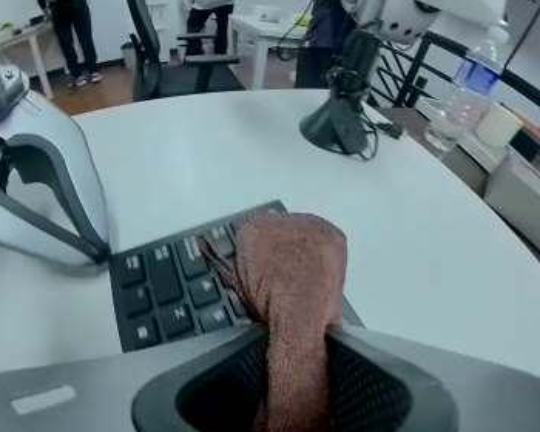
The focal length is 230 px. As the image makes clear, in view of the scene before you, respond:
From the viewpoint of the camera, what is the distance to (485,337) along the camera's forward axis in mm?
132

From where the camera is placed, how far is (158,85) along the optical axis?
3.142ft

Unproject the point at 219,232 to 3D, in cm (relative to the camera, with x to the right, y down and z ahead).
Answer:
(-3.3, 1.1, 15.3)

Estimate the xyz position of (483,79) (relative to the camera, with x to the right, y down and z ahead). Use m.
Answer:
(0.320, -0.211, 0.236)

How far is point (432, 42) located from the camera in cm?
100.6

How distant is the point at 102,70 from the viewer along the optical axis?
7.724 ft

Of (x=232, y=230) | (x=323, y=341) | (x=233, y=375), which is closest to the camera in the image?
(x=233, y=375)

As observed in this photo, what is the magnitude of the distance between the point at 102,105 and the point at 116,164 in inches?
88.45

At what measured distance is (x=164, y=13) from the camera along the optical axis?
7.079ft

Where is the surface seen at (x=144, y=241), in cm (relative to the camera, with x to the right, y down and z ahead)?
(-9.4, 1.9, 16.4)

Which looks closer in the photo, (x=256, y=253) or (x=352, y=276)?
(x=256, y=253)

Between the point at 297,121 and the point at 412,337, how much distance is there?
0.29m

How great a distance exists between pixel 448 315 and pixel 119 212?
27.9 cm

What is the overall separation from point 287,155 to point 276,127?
6.2cm

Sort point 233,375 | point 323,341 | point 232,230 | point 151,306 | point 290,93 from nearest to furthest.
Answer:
point 233,375, point 323,341, point 151,306, point 232,230, point 290,93

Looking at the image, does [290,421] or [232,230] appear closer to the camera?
[290,421]

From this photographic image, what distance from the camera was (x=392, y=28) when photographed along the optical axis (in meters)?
0.61

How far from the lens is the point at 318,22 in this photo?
2.565 ft

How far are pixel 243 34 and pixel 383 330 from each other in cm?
144.2

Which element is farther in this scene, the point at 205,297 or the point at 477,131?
the point at 477,131

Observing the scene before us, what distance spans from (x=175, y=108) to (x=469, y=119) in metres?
0.47

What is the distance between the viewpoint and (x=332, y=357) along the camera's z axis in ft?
0.28

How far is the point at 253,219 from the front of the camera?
130 millimetres
